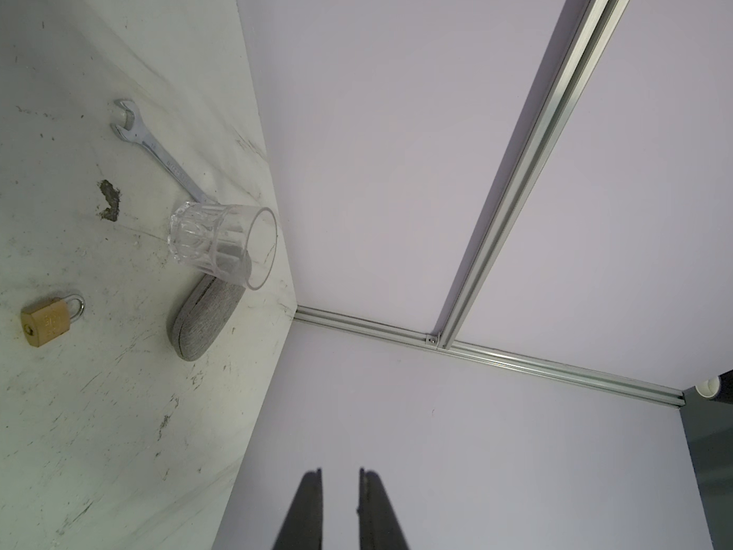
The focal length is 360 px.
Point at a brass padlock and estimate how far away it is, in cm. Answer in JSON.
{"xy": [48, 319], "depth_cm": 24.1}
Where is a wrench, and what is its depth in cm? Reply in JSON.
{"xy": [136, 132], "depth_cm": 29.2}
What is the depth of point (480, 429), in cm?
81.2
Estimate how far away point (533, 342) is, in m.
0.811
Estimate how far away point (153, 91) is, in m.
0.310
